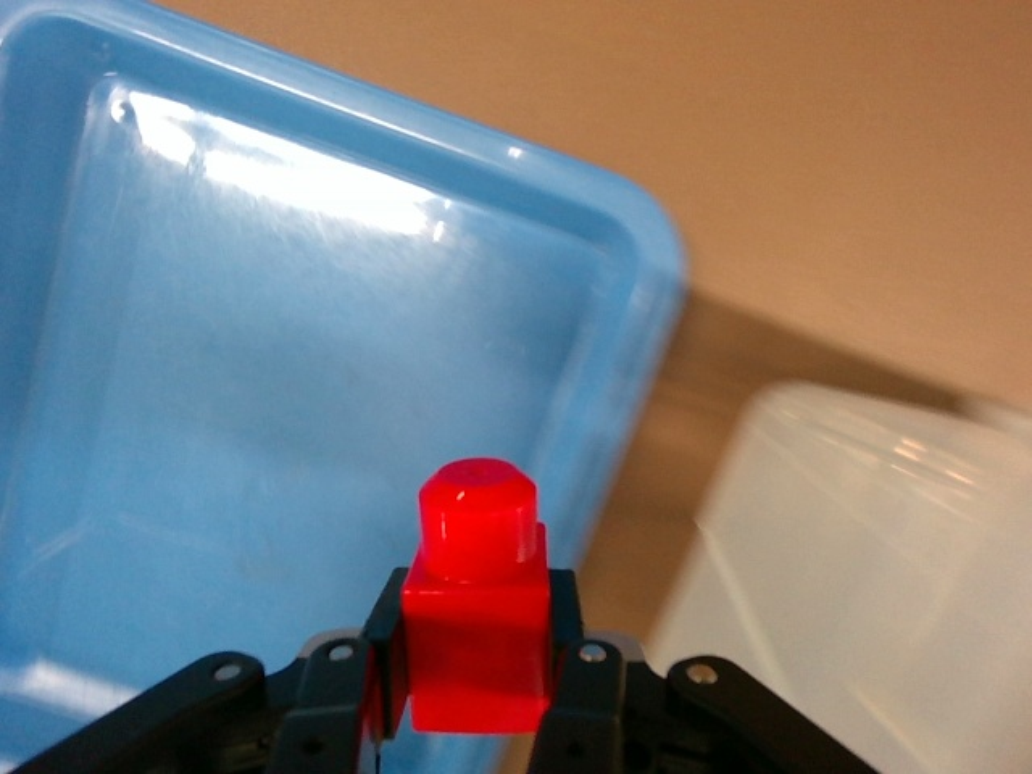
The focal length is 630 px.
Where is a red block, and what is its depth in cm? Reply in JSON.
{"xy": [474, 595], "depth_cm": 13.0}
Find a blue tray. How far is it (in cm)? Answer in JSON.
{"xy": [295, 289], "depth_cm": 24.9}
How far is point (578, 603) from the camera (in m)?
0.14
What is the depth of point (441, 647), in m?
0.13
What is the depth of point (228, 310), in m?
0.25
